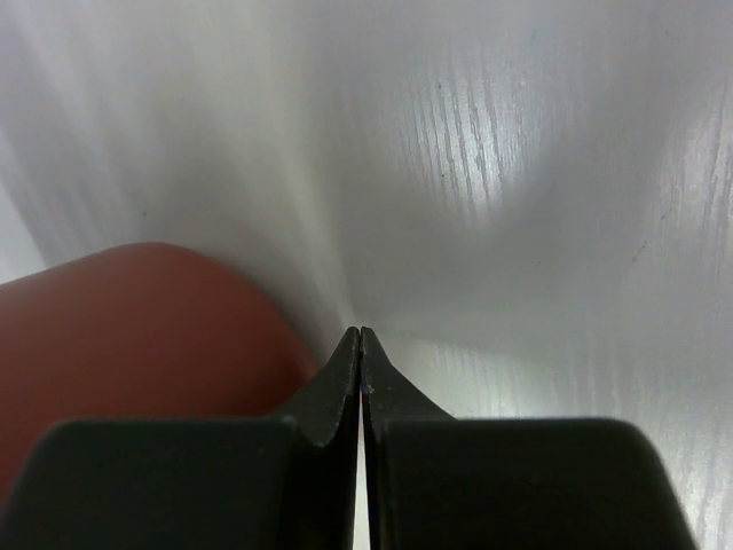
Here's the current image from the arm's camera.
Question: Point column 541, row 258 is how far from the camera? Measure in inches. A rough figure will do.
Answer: 5 in

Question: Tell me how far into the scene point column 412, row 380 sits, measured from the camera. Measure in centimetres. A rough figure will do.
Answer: 16 cm

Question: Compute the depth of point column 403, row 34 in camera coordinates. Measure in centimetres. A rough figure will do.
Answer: 11 cm

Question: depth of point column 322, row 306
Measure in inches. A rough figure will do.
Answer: 6 in

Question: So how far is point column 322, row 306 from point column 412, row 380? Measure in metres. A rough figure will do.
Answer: 0.04 m

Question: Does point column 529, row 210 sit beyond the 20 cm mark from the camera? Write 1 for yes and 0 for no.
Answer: 0

